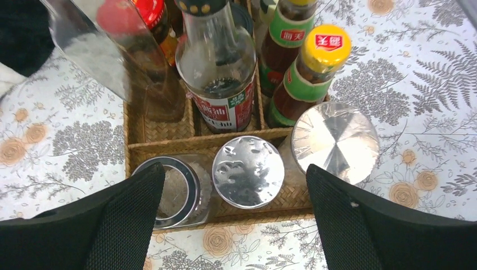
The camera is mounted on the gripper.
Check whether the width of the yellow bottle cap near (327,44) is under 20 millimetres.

No.

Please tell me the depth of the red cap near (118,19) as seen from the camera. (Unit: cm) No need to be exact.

Looks like 17 centimetres.

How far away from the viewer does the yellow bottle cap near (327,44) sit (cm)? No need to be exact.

16 centimetres or so.

